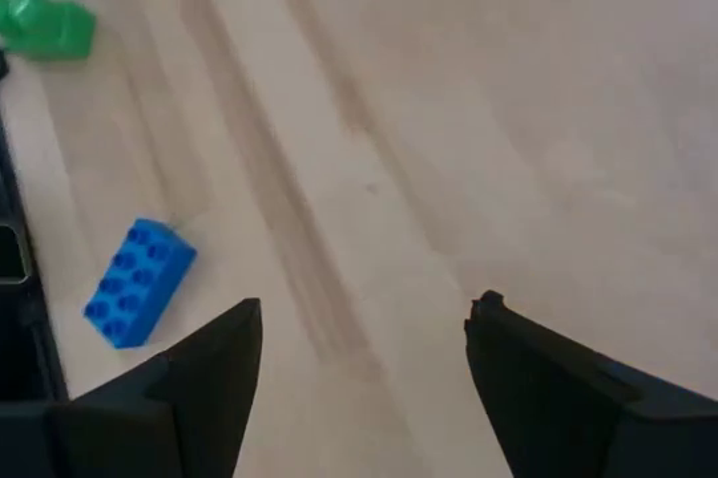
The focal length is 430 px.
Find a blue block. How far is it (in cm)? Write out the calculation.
Position in the image: (154, 256)
Edges: (109, 268), (166, 302)
Size in pixels = √((166 - 109)² + (302 - 268)²) = 66 px
Actual size ≈ 3.6 cm
Depth = focal length · actual size / size in pixels = 430 · 3.6 / 66 = 23.5 cm
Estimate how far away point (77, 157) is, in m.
0.29
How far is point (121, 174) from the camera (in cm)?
26.9
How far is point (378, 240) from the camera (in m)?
0.20
